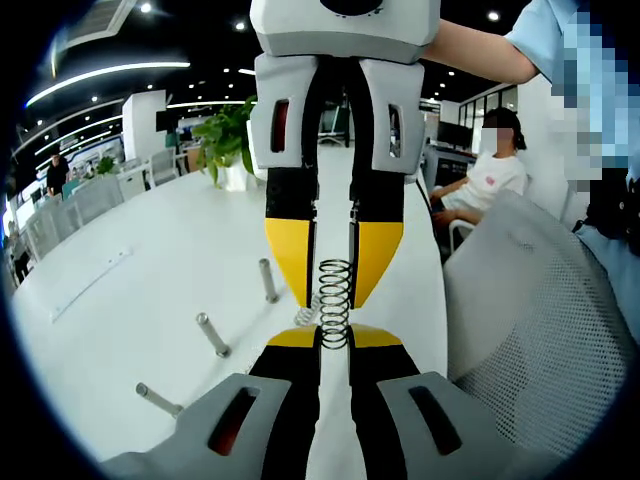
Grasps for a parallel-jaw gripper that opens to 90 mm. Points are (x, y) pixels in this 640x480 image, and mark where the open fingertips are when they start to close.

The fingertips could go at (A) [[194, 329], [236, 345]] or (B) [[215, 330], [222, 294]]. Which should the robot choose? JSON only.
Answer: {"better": "A", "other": "finger_hits_object"}

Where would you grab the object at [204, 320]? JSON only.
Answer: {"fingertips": [[207, 351], [215, 324]]}

